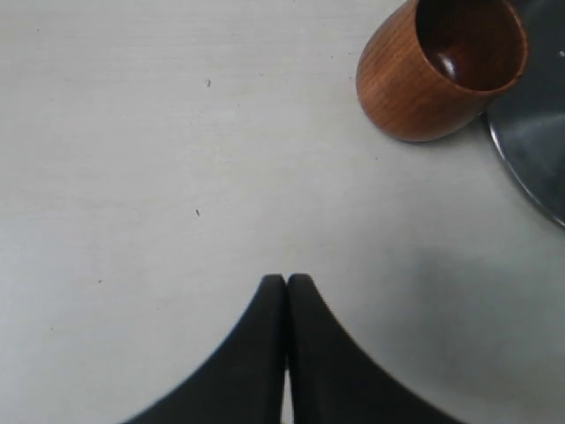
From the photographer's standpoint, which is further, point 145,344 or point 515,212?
point 515,212

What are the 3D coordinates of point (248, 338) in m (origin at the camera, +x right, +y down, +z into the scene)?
(-0.006, 0.028, 0.083)

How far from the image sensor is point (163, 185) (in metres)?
0.24

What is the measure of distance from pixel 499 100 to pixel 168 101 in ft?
0.70

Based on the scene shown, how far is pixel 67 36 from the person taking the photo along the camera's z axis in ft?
0.81

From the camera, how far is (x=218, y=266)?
238 mm

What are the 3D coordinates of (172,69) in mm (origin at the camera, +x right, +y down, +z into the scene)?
(-64, -72, 257)

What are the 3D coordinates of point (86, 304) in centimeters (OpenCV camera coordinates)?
(-9.7, 5.6, 21.9)

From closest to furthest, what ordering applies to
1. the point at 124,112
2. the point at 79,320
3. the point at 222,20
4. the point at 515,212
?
the point at 79,320, the point at 124,112, the point at 222,20, the point at 515,212

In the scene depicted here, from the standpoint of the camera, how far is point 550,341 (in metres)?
0.28

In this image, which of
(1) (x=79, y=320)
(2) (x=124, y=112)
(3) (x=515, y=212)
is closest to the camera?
(1) (x=79, y=320)

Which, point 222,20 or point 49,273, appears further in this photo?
point 222,20

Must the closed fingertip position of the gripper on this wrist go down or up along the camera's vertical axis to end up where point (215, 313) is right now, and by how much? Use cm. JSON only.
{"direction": "down", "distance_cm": 3.2}

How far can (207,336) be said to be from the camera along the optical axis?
0.23 meters

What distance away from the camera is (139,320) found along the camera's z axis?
0.732 feet

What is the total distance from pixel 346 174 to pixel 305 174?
0.088 feet

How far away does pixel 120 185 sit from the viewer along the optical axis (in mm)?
235

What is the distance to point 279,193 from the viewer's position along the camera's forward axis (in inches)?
10.06

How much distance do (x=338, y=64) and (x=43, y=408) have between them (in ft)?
0.82

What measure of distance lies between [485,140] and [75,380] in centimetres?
28.2

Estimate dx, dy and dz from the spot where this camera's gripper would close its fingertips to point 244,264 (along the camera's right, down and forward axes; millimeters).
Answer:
(-22, 8, 122)

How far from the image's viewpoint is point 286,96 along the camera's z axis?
10.64 inches

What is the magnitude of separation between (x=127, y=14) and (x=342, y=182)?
0.16m

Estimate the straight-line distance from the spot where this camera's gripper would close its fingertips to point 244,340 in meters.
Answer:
0.04

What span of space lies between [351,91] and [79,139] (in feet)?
0.54

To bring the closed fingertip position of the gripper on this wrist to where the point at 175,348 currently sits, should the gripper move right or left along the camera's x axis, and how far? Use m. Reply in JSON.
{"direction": "left", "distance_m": 0.056}

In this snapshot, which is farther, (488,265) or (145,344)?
(488,265)
